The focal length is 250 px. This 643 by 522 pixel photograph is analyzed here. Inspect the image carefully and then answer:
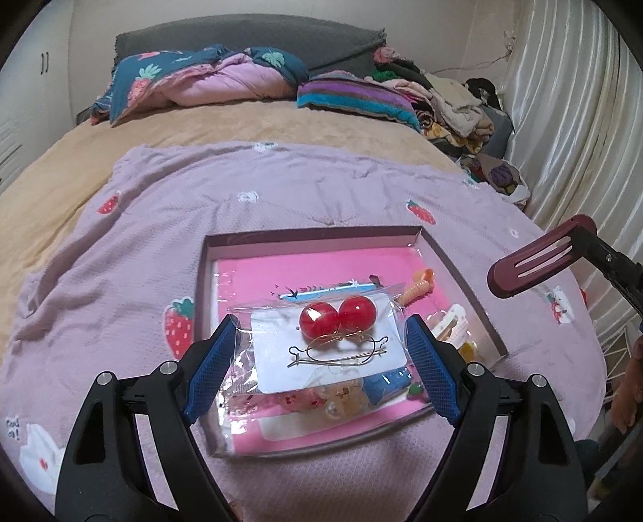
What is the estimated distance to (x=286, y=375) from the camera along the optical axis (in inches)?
3.99

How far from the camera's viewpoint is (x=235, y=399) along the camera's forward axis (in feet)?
0.570

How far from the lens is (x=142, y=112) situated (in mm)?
769

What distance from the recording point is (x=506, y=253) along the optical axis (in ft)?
1.296

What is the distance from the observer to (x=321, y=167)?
1.617ft

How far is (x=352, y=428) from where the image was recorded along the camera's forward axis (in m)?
0.173

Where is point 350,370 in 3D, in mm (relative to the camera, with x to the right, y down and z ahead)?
(13, 52, 105)

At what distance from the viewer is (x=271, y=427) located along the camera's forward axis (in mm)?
164

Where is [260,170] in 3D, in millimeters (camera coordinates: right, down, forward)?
(-116, -161, 437)

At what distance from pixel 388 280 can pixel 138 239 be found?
1.094 feet

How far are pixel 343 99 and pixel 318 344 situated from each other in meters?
1.111

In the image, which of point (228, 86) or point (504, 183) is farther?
point (504, 183)

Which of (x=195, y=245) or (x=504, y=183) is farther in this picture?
(x=504, y=183)

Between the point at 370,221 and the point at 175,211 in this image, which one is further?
the point at 370,221

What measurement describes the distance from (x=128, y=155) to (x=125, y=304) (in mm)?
433

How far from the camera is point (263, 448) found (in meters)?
0.149

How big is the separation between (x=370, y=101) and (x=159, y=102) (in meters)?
0.975
